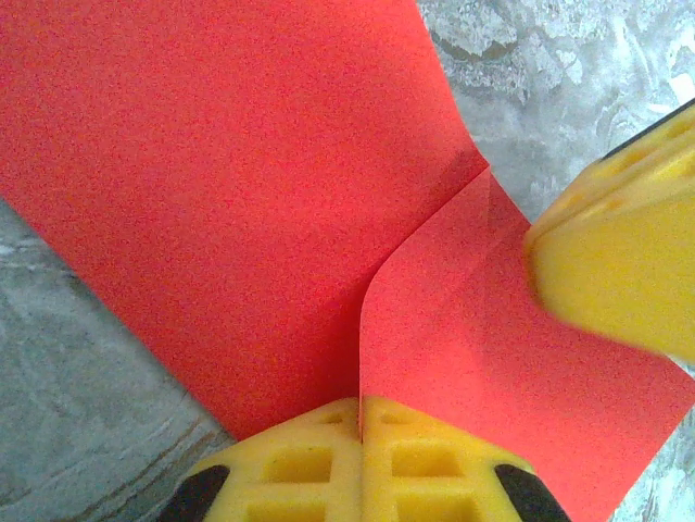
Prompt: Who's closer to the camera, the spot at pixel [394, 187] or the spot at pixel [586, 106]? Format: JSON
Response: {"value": "spot at pixel [394, 187]"}

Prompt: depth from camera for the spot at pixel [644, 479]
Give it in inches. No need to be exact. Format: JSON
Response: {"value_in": 7}

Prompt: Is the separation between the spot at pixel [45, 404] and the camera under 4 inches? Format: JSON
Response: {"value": true}

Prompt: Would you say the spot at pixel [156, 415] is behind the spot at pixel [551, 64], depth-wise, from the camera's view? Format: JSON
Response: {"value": false}

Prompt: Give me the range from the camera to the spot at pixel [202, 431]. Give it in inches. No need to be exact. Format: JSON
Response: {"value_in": 3}

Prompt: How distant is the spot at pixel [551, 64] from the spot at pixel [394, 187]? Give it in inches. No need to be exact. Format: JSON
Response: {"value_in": 4}

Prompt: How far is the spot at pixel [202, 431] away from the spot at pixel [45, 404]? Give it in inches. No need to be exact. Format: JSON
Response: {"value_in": 1}

